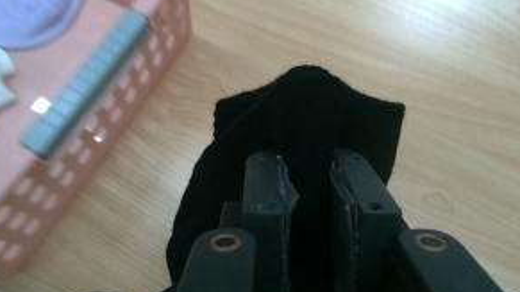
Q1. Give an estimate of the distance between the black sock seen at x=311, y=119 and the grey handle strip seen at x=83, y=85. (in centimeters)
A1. 12 centimeters or so.

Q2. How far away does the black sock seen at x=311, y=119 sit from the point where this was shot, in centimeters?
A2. I'd say 10 centimeters.

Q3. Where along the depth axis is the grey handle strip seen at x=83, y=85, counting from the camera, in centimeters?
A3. The camera is 17 centimeters from the grey handle strip seen at x=83, y=85.

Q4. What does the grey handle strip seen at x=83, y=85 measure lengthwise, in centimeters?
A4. Around 8 centimeters, longest side.

